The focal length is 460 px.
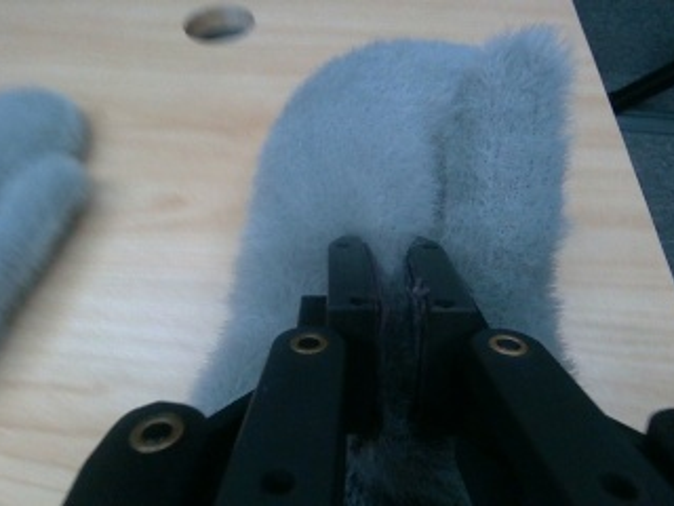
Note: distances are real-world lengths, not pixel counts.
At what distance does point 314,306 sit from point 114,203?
180mm

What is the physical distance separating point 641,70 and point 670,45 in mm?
187

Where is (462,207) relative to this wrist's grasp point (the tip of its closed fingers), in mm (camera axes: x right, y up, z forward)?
(24, 18, 7)

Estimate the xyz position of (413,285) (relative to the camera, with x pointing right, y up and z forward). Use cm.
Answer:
(1.5, -0.6, 8.9)

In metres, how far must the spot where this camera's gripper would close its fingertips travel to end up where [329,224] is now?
0.02

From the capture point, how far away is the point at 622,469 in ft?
0.15

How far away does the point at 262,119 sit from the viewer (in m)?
0.26

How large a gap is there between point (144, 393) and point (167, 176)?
0.12 meters

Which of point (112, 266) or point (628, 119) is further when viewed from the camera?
point (628, 119)

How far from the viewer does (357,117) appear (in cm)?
14.4

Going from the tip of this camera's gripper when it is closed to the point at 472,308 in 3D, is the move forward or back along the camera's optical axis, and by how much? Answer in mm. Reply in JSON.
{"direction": "back", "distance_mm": 37}

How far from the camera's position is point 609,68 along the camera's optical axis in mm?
1290

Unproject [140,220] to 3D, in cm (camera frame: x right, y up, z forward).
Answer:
(-9.6, 1.6, 22.2)

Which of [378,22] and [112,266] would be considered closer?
[112,266]

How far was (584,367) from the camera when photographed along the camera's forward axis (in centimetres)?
17.6

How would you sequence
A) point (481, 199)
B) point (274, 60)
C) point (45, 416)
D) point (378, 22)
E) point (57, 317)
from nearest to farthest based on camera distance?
point (481, 199) → point (45, 416) → point (57, 317) → point (274, 60) → point (378, 22)

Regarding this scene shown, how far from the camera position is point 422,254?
0.317ft

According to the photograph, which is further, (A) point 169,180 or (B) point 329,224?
(A) point 169,180

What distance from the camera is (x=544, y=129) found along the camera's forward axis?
12.7 cm

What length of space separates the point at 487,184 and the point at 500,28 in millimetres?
250

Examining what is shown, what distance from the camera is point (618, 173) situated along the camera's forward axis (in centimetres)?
23.4

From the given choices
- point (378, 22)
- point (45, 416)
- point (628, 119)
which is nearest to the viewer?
point (45, 416)

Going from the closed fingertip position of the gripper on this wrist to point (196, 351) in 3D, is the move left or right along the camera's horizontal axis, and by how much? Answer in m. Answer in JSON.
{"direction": "left", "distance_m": 0.065}

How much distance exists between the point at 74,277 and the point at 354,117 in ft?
0.48

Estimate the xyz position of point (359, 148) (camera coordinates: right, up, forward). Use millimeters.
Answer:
(7, 31, 136)

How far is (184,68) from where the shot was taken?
29.5cm

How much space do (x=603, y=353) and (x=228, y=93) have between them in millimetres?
240
